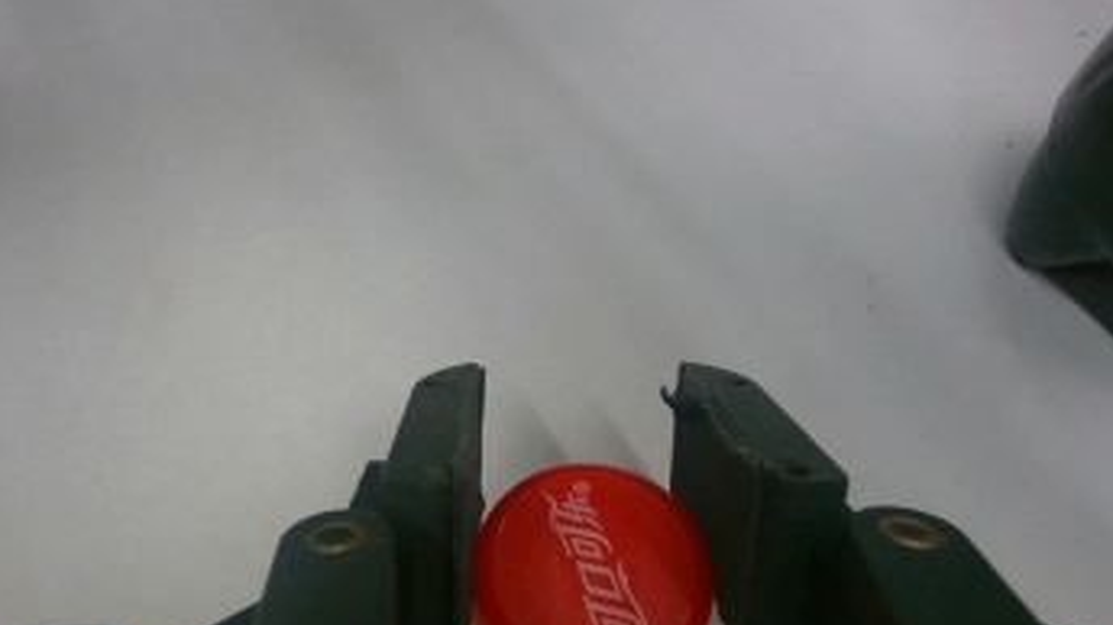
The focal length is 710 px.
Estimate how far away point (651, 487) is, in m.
0.08
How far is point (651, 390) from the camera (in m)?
0.12
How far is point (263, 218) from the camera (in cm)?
14.1
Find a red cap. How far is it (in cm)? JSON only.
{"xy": [590, 555], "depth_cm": 7.3}
